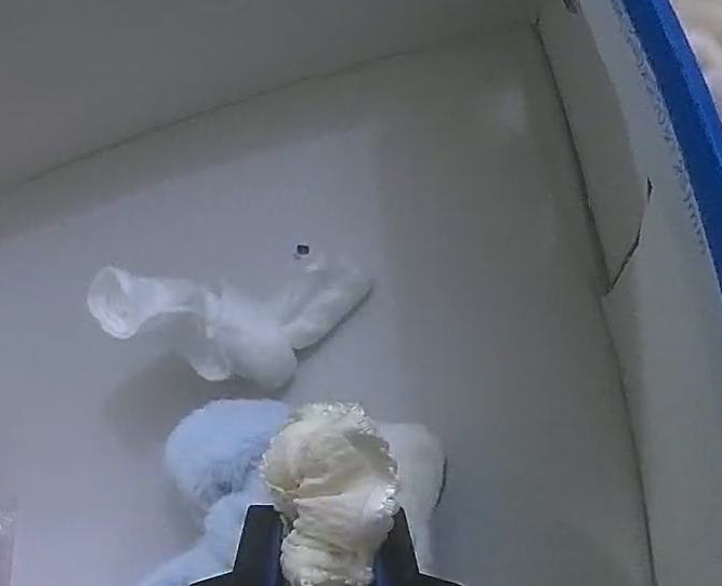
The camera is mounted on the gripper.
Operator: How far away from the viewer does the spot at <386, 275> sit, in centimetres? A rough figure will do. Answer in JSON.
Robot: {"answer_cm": 22}
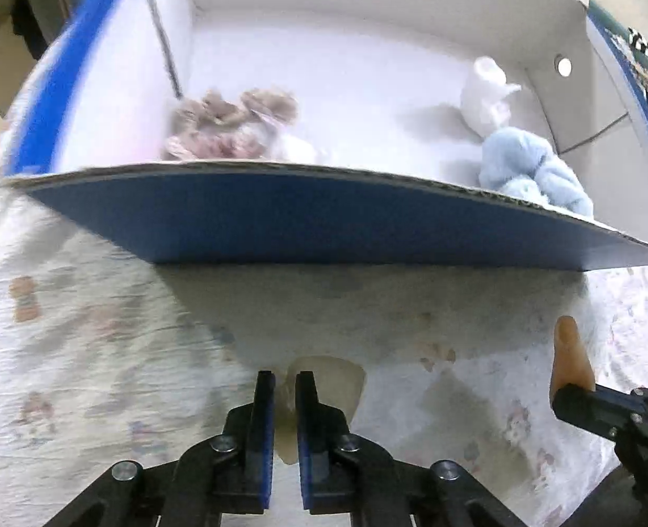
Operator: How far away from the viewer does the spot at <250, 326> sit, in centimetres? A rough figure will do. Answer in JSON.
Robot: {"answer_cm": 15}
